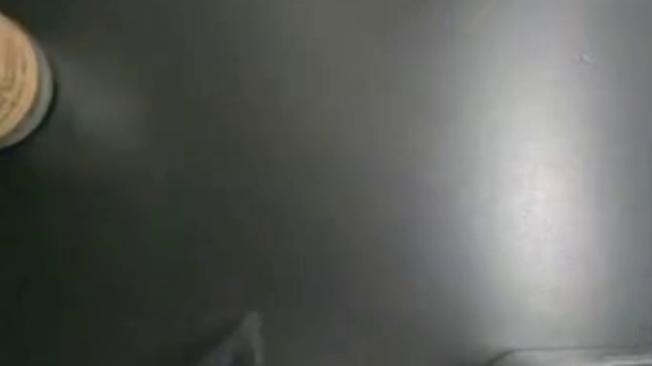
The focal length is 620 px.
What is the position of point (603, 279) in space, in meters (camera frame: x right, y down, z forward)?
(0.121, 0.042, 0.253)

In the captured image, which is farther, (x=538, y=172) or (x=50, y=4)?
(x=50, y=4)

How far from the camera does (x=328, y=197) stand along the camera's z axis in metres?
0.270

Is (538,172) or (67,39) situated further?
(67,39)

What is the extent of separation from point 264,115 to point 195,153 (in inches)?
1.35

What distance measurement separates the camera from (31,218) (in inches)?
11.11

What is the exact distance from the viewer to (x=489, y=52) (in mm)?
273

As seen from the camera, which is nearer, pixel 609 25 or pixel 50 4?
pixel 609 25

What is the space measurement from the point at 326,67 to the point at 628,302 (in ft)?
0.552

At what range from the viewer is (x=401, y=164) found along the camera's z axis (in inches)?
10.59

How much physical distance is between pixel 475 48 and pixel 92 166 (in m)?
0.177

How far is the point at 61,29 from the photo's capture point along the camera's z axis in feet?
0.964

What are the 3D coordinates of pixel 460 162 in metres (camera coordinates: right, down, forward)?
(0.060, -0.009, 0.267)

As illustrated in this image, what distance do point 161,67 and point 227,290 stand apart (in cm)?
10.3

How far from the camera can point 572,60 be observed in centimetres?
26.8

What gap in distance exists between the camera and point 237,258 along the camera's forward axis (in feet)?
0.887

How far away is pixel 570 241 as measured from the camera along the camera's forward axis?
0.842 feet

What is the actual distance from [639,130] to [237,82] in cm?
18.1

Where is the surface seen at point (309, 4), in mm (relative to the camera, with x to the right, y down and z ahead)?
(-6, -80, 284)

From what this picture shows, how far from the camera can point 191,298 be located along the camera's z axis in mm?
270

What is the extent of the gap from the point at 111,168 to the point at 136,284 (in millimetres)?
52
